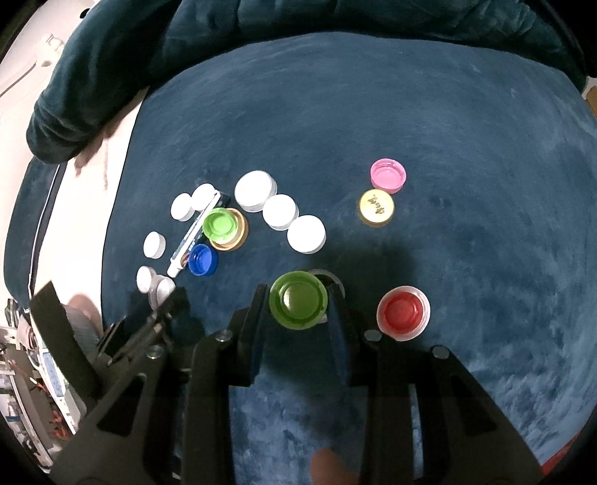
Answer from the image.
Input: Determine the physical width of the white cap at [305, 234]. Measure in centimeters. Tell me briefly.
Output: About 3.1 centimeters.
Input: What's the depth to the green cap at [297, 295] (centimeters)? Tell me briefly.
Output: Around 11.8 centimeters.
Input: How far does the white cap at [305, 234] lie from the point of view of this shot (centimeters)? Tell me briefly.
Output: Around 18.4 centimeters.
